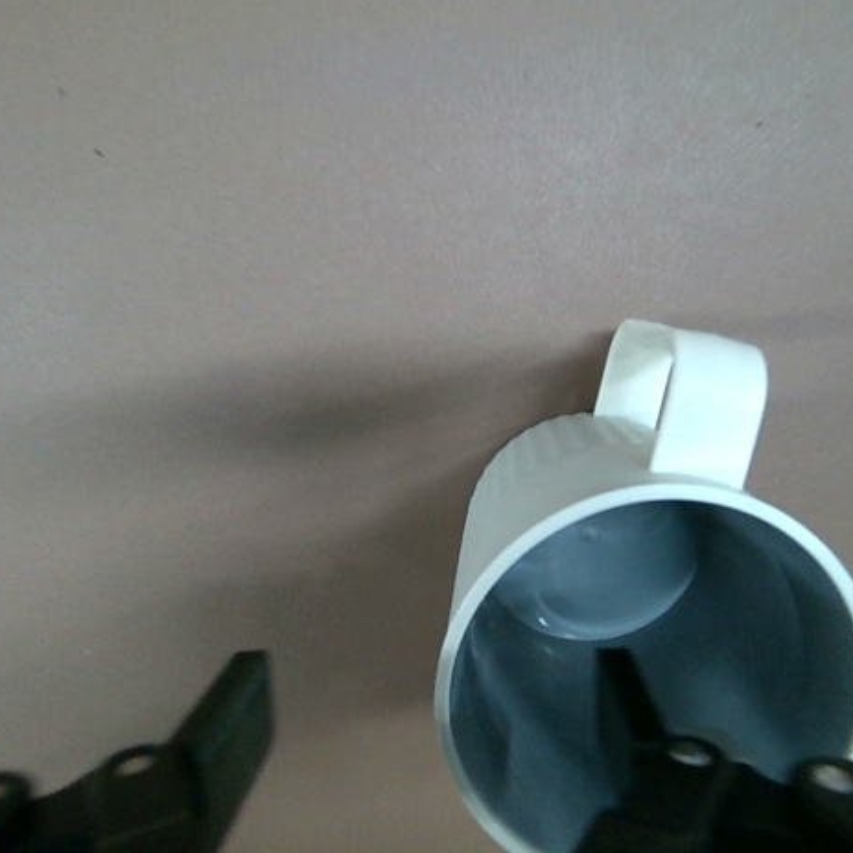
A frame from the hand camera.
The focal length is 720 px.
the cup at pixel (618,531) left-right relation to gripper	right
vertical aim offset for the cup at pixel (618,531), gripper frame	up 2.0 centimetres
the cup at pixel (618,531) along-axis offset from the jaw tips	4.8 centimetres
